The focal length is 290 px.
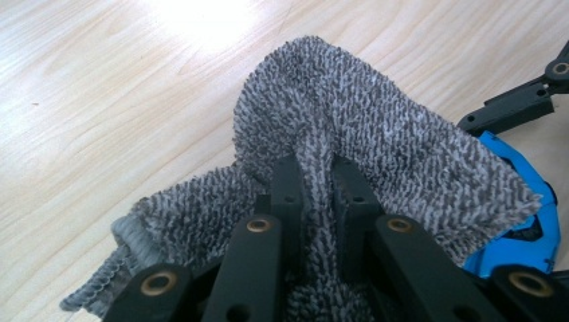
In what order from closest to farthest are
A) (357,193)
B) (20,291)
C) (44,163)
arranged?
(357,193), (20,291), (44,163)

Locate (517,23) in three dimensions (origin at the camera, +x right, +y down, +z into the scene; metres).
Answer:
(0.150, -0.088, 0.185)

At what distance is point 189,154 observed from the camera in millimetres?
170

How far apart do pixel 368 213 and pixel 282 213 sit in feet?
0.070

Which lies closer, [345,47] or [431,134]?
[431,134]

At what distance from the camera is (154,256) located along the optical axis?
0.095 meters

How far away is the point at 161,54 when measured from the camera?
7.81 inches

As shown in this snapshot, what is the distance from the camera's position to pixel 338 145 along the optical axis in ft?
0.313

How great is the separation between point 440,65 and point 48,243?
0.819ft

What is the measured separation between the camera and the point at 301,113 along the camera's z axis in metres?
0.099

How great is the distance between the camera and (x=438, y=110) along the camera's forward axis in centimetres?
16.7

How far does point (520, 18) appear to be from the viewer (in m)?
0.186

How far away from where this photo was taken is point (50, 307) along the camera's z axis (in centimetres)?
14.6

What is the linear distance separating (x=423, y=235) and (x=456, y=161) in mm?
38

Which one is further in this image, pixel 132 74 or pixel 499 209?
pixel 132 74

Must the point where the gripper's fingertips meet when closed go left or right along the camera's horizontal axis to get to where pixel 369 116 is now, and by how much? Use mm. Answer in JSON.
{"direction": "right", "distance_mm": 18}

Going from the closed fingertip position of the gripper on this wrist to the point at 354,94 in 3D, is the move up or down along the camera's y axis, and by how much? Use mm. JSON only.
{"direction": "up", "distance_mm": 29}

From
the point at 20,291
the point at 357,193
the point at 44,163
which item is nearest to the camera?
the point at 357,193

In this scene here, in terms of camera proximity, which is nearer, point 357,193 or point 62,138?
point 357,193

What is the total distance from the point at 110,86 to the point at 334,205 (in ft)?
0.591

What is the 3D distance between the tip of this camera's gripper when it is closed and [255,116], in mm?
32

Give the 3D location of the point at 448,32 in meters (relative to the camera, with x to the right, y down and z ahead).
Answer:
(0.107, -0.083, 0.186)

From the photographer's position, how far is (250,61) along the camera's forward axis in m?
0.191

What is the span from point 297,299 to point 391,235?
30mm

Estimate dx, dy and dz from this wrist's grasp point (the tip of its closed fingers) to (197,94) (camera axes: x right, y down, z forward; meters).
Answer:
(-0.065, -0.049, 0.072)

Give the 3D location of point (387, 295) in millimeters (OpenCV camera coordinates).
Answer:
(23, 30, 64)
